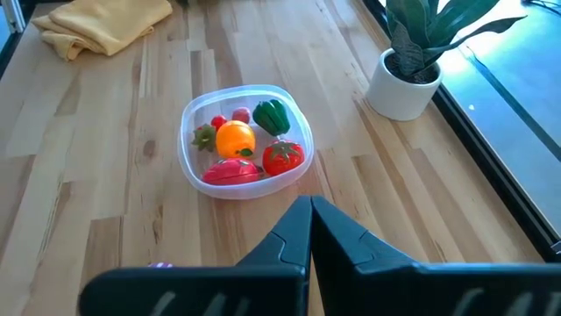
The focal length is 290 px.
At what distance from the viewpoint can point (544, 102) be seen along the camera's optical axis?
1.600 metres

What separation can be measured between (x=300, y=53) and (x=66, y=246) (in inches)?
18.84

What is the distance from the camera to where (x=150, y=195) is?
0.380 meters

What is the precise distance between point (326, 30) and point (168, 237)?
0.506 m

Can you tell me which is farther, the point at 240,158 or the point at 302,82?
the point at 302,82

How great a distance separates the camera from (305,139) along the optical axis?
41.6cm

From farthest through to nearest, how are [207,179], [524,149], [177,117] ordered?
1. [524,149]
2. [177,117]
3. [207,179]

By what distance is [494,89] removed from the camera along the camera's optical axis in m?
1.635

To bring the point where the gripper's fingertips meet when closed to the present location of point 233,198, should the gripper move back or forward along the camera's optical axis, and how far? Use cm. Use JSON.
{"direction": "forward", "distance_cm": 26.0}

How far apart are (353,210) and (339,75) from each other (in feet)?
0.871

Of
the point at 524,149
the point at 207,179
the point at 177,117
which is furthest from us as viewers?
the point at 524,149

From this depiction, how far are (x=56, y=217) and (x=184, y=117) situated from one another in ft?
0.700

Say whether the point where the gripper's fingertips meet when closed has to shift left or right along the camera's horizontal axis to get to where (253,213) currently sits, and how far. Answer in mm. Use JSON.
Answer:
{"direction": "left", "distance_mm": 49}

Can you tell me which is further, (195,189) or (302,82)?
(302,82)

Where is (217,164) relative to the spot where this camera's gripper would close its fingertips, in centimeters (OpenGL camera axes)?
(-9.5, 1.2, -25.7)

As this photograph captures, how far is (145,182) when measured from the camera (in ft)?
1.281

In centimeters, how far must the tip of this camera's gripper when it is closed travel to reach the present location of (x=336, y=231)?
3.5

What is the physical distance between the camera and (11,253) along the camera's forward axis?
0.328 m

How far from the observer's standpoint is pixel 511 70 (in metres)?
1.736

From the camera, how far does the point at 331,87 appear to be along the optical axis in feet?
1.665

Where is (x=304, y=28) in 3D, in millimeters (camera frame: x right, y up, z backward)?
(45, 277, -600)

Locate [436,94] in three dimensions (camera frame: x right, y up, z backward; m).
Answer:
(0.270, 0.114, -0.496)

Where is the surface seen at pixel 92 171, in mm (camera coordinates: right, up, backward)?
(-266, -17, -392)

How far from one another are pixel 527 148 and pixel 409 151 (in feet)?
4.590

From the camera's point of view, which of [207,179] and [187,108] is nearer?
[207,179]

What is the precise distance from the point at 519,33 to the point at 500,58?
364 millimetres

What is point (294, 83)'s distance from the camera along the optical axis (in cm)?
50.7
